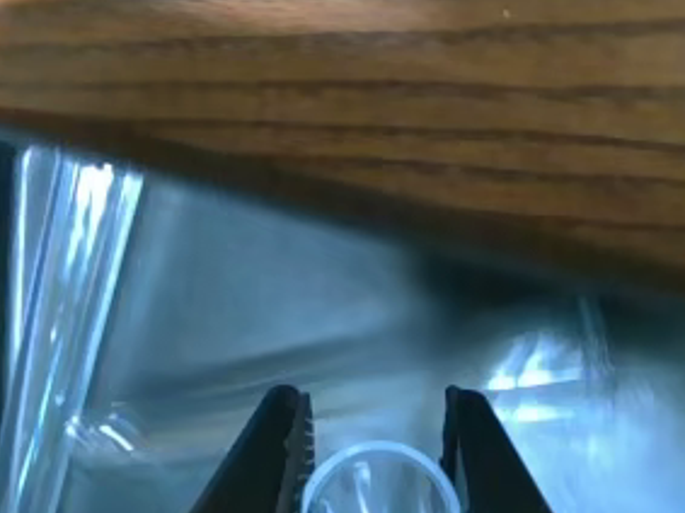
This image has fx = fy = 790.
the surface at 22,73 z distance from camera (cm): 16.9
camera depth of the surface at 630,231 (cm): 13.3
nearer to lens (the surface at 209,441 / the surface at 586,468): surface at 586,468
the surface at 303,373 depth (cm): 16.3
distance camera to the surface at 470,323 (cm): 14.8
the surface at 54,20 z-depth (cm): 16.3
